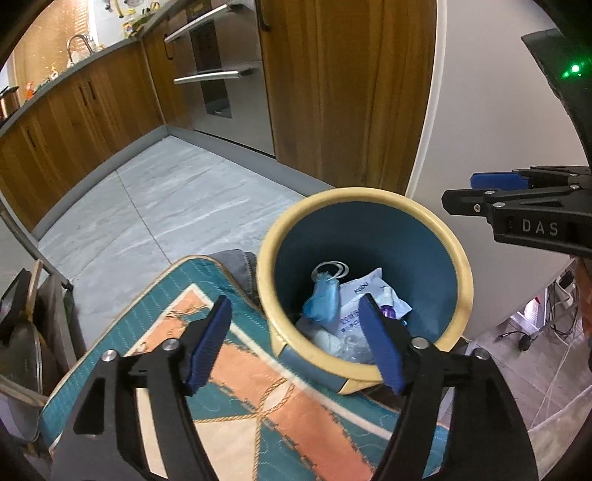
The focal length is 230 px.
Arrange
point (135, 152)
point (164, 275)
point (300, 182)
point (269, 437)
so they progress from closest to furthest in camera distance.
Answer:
point (269, 437), point (164, 275), point (300, 182), point (135, 152)

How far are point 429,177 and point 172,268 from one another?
0.385 meters

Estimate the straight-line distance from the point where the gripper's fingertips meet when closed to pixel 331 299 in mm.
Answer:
215

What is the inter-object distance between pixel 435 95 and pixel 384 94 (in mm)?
163

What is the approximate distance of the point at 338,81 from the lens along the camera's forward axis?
14.43 inches

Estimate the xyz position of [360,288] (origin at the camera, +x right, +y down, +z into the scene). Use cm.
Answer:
(11.3, 7.7, 37.0)

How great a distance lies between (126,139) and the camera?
1.029m

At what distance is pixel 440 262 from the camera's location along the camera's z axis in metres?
0.267

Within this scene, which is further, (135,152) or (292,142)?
(135,152)

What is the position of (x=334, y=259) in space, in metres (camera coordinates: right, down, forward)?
(0.071, 0.028, 0.390)

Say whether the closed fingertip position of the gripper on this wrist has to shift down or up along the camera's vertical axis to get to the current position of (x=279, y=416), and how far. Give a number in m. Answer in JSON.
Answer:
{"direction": "down", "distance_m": 0.130}

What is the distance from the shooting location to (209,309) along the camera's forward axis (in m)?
0.245

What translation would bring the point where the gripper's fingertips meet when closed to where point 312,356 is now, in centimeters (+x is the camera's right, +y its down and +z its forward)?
(1.6, 6.4, 5.0)

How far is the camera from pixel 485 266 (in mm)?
274

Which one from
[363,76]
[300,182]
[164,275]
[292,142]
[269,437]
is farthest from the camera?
[300,182]

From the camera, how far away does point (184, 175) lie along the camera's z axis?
0.880 meters

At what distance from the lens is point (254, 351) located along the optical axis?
21.3cm

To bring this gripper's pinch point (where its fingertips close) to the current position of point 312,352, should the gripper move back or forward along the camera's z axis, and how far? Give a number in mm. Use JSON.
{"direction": "forward", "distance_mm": 52}

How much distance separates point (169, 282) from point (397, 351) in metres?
0.285

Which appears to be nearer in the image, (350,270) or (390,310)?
(390,310)

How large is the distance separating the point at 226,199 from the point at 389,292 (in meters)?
0.596

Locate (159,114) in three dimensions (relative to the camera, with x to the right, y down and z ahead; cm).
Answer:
(-87.1, -83.0, 111.7)

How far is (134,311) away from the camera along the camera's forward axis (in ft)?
0.799

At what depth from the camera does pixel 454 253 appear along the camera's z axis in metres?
0.240

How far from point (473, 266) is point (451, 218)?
0.332 feet

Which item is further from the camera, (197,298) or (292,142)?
(292,142)

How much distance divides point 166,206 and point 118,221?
0.833 feet
